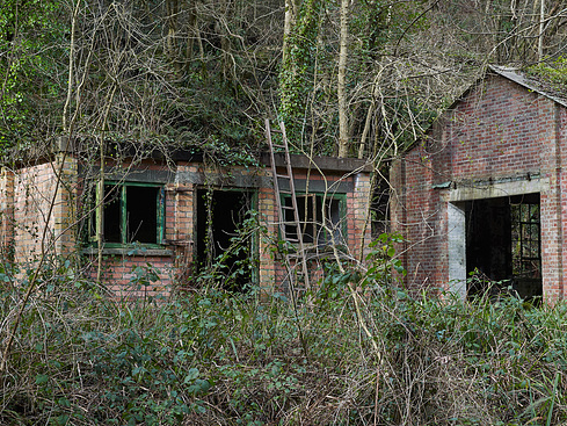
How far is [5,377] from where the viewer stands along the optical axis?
5.32m

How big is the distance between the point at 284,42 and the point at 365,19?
213 centimetres

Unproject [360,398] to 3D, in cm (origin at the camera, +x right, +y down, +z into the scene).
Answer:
(54, 131, 550)

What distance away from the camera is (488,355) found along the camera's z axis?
660cm

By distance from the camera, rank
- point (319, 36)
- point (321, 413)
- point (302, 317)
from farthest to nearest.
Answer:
1. point (319, 36)
2. point (302, 317)
3. point (321, 413)

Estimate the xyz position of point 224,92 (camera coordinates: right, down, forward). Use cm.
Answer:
(-153, -313, 2051)

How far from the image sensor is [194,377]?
5174 millimetres

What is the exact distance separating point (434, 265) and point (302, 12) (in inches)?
248

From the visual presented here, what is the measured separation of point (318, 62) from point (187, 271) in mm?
7022

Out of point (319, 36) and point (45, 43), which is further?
point (319, 36)

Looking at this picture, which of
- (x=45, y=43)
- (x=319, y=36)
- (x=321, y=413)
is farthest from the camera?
(x=319, y=36)

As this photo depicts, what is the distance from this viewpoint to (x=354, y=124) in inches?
794

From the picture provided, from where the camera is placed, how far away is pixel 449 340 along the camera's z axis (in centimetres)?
614

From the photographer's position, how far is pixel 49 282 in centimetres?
607

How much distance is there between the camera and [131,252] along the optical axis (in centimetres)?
721

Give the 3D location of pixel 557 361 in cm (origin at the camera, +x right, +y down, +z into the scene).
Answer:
(228, 124, 646)

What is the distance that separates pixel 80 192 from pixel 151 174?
1.16m

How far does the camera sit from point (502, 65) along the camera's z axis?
16.9m

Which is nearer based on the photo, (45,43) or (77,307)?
(77,307)

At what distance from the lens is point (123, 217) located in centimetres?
1225

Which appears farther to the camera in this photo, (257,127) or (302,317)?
(257,127)

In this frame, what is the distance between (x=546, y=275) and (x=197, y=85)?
1001 cm

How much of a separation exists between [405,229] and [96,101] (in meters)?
8.35
